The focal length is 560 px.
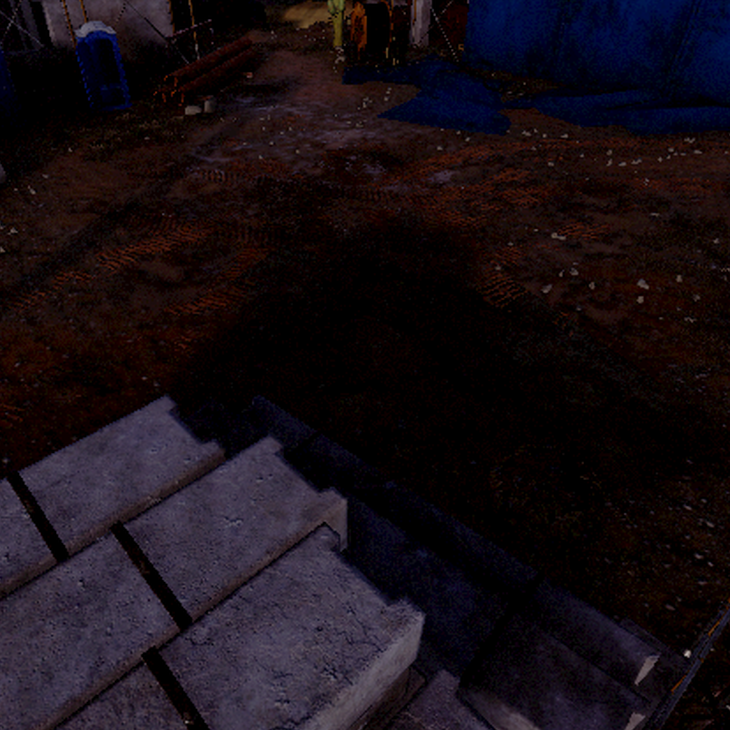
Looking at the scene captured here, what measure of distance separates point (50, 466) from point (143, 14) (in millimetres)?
23756

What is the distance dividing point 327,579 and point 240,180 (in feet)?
43.3

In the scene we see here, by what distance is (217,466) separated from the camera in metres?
2.71

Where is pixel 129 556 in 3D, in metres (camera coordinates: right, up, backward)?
(-1.01, -0.81, -2.28)

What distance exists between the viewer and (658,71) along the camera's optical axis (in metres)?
19.0

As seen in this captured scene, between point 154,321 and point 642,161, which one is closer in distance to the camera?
point 154,321

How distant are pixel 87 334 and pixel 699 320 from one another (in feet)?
31.6

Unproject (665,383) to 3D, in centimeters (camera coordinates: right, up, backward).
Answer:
(406, -27, -812)

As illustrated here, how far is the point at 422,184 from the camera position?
544 inches

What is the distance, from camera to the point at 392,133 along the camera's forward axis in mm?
16713

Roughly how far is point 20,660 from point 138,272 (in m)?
9.30

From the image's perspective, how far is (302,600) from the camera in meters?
2.19

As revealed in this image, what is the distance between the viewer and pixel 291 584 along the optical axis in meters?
2.24

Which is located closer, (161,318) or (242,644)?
(242,644)

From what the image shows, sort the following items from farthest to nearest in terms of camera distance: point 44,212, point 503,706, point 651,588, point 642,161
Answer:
point 642,161
point 44,212
point 651,588
point 503,706

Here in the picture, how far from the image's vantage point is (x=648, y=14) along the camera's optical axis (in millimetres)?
18558

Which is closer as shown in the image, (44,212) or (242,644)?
(242,644)

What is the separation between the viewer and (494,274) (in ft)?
34.0

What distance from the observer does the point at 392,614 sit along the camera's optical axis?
2.16m

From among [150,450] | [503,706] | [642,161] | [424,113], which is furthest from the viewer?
[424,113]

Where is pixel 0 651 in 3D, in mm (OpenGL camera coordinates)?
(-1365, -1070, -1959)

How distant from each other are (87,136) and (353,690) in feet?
60.3

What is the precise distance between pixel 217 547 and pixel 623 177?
14.4 m
